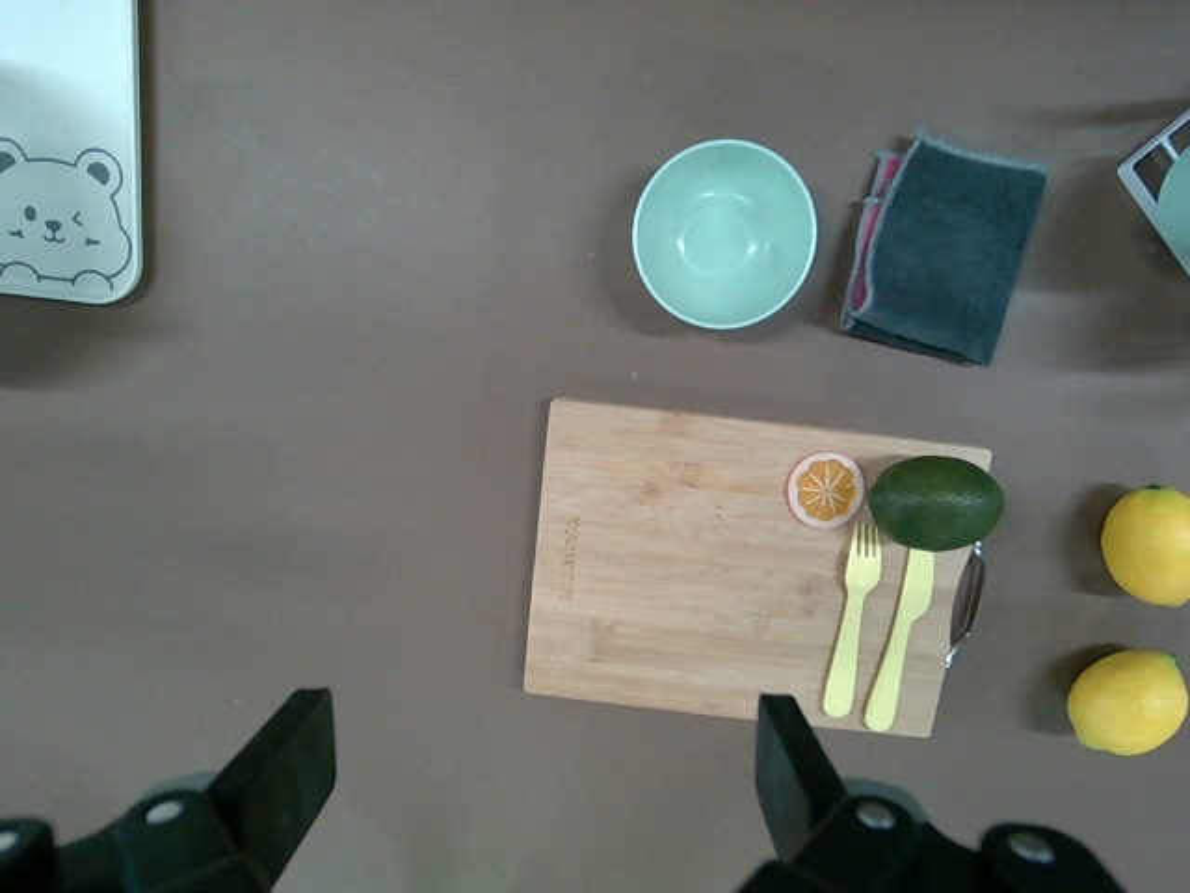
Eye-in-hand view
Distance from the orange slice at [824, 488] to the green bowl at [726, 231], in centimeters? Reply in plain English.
The actual distance between the green bowl at [726, 231] and the orange slice at [824, 488] is close to 20.0 cm.
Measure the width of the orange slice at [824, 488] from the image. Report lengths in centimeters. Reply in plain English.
Side to side, the width of the orange slice at [824, 488] is about 5.6 cm.
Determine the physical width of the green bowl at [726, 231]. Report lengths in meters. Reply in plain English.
A grasp on the green bowl at [726, 231] requires a jaw opening of about 0.120 m.
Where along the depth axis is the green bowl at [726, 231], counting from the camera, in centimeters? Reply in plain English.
The green bowl at [726, 231] has a depth from the camera of 50.6 cm.
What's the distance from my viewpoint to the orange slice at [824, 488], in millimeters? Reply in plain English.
The orange slice at [824, 488] appears at a camera distance of 532 mm.
